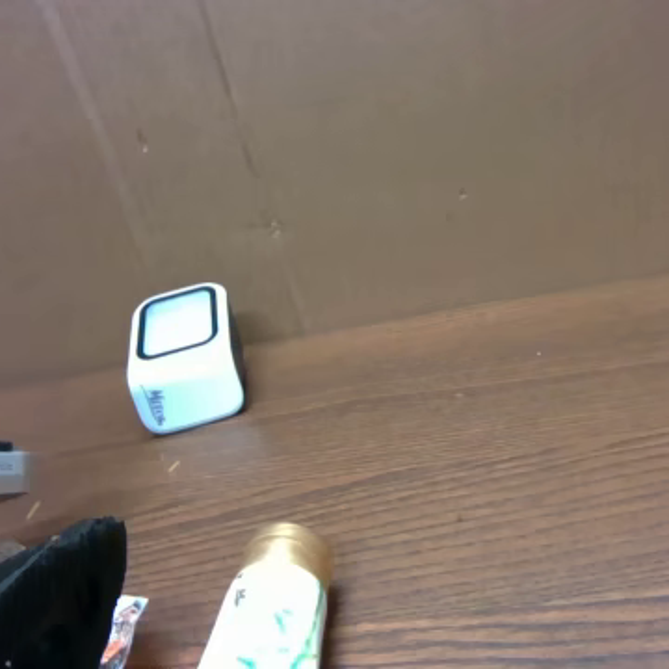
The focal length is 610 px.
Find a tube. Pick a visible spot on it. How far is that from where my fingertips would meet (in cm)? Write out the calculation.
Where the fingertips would meet: at (409, 553), depth ≈ 9.5 cm
Tube: at (270, 625), depth ≈ 26.6 cm
Forward = object depth - fingertip depth = 26.6 - 9.5 = 17.1 cm
Right of the fingertips ≈ -6.2 cm
Down from the fingertips ≈ 9.5 cm
Distance = √(forward² + right² + down²) = √(17.1² + (-6.2)² + 9.5²) = 20.5 cm
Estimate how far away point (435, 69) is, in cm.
55.3
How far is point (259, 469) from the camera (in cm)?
45.4
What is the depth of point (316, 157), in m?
0.591
